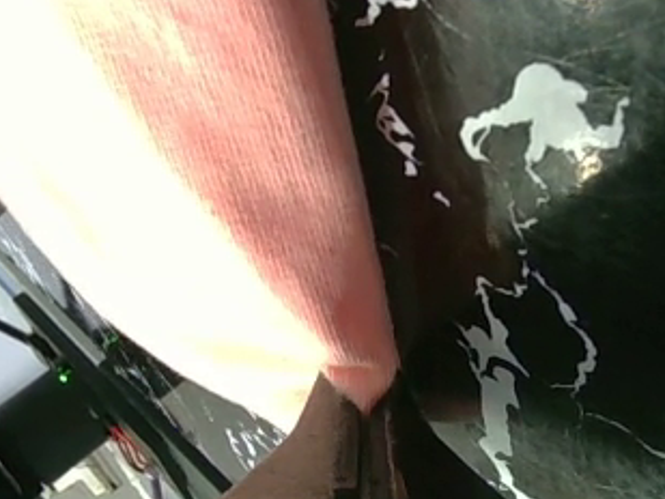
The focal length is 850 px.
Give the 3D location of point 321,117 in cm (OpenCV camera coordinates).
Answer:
(-0.1, -1.6, 10.3)

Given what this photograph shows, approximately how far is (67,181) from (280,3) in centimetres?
9.0

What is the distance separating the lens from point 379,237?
4.82 inches

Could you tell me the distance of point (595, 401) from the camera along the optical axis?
0.103m

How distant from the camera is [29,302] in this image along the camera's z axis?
603 mm

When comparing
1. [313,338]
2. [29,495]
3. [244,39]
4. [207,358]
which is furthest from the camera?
[29,495]

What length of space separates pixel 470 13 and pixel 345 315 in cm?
5.7

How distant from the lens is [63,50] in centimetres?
12.9

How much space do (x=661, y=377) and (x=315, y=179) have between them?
0.049 meters

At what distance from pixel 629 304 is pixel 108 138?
88 mm

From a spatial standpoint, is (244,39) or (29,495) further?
(29,495)

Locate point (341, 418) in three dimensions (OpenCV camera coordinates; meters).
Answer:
(0.001, 0.023, 0.112)

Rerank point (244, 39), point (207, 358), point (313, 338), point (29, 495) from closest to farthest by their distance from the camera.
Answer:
point (244, 39) → point (313, 338) → point (207, 358) → point (29, 495)

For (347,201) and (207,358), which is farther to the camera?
(207,358)

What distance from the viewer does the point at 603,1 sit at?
0.216 feet

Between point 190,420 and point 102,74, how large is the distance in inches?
10.95

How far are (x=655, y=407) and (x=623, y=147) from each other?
0.035 metres

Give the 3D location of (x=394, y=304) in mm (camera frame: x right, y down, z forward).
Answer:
(10, 9, 132)

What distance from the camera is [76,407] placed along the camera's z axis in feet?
1.808

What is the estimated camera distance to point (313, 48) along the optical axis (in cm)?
9.7

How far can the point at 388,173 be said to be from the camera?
0.358 ft

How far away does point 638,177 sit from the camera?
0.074 metres

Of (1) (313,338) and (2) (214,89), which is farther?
(1) (313,338)
